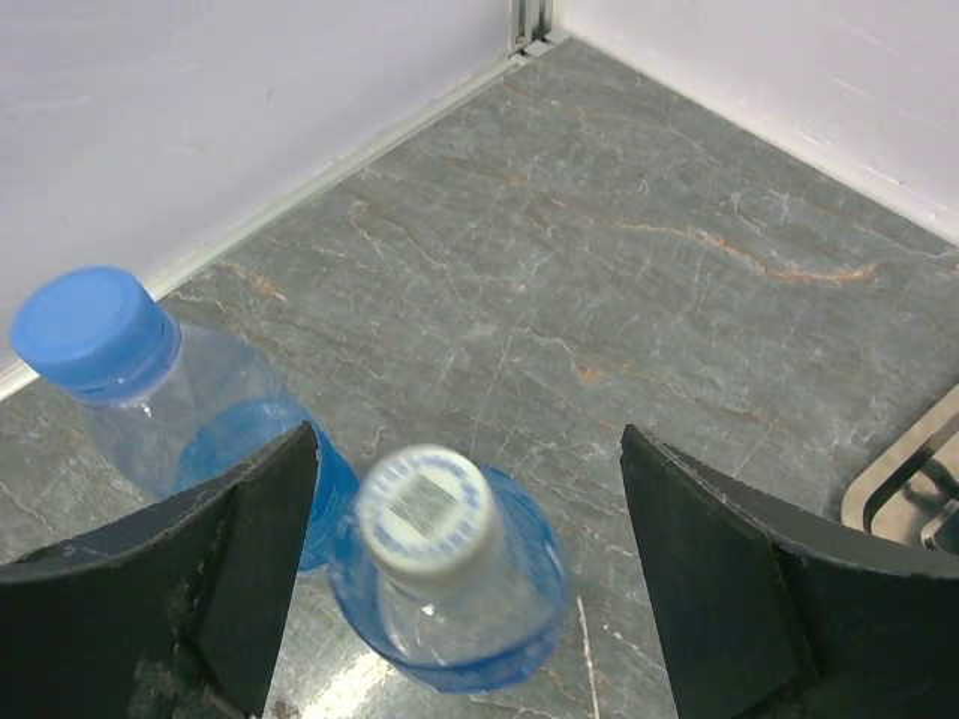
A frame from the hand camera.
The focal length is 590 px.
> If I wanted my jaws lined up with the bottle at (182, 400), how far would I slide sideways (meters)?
Left 0.08 meters.
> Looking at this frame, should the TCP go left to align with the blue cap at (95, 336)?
Yes.
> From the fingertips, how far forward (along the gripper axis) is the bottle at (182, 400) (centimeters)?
2 centimeters.
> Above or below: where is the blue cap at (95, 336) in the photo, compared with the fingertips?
Above.
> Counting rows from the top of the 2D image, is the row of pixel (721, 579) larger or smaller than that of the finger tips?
Larger.
